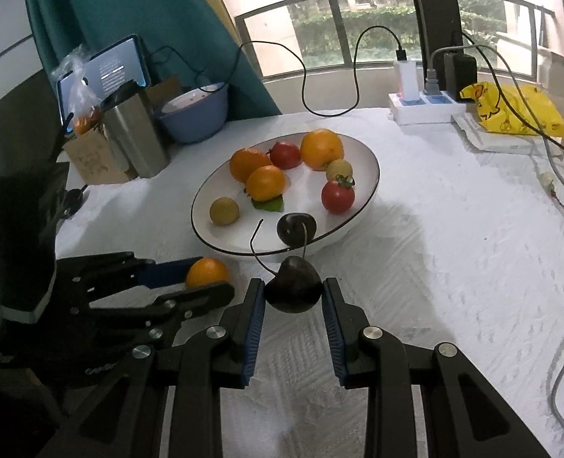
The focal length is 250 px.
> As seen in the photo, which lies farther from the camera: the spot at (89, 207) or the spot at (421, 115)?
I think the spot at (89, 207).
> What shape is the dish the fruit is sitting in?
Round
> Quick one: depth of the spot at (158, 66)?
Looks like 46.3 cm.
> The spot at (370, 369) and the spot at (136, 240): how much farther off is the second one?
It's 20.9 cm farther away.
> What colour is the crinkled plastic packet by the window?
The crinkled packet is bright yellow.
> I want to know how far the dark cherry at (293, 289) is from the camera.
The camera is 11.3 cm from the dark cherry at (293, 289).
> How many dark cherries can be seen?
Two
